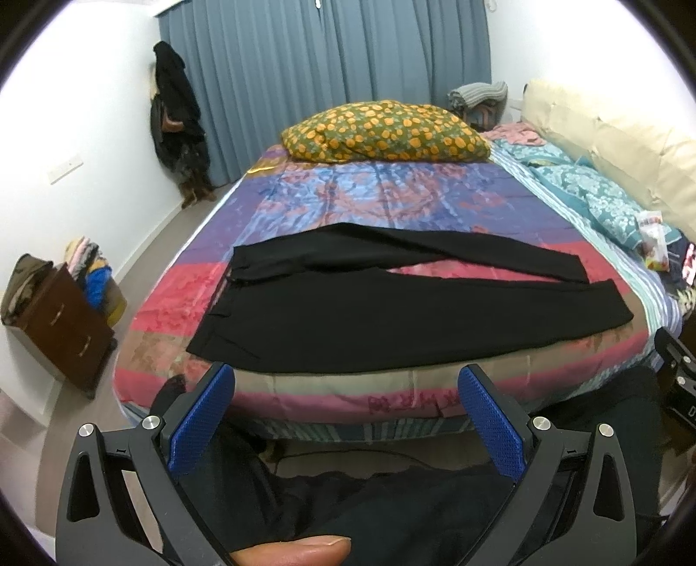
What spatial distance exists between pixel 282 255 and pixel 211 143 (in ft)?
8.037

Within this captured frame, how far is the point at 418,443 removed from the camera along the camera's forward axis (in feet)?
2.138

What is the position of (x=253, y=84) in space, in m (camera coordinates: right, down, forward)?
(-0.862, -1.911, 1.867)

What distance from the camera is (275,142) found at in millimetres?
2296

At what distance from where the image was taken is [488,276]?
49.0 centimetres

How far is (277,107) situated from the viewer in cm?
205.5

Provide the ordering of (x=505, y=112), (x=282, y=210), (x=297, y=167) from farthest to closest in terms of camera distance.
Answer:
(x=505, y=112) → (x=297, y=167) → (x=282, y=210)

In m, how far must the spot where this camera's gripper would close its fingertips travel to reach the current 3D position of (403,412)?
0.286

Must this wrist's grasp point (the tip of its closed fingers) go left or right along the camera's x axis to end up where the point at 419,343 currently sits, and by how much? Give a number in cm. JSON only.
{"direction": "right", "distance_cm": 11.1}

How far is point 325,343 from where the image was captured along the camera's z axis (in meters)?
0.405

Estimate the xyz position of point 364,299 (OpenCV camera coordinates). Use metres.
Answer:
(0.034, 0.020, 0.460)

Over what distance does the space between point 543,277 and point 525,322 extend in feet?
0.579

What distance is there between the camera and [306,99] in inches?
79.69

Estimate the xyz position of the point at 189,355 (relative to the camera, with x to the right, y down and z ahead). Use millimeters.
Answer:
(-281, 121, 412)

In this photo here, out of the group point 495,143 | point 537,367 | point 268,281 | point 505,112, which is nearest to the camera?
point 537,367

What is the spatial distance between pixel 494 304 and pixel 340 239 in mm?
374

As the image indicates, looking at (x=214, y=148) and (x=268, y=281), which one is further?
(x=214, y=148)

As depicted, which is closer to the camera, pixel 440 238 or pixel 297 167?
pixel 440 238

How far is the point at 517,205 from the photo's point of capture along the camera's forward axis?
0.744 m

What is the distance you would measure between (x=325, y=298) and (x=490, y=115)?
101.71 inches

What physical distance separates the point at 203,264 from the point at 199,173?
2.103 meters

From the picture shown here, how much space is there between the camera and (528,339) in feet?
1.183

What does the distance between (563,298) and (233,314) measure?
0.655 meters

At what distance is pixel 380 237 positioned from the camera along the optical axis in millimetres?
611

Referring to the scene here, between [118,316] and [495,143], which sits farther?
[495,143]

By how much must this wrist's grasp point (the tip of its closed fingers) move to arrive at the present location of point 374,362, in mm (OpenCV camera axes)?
(42, 72, 240)

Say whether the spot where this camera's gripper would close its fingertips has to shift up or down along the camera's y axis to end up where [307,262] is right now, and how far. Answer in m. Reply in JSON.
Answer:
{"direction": "up", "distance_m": 0.086}
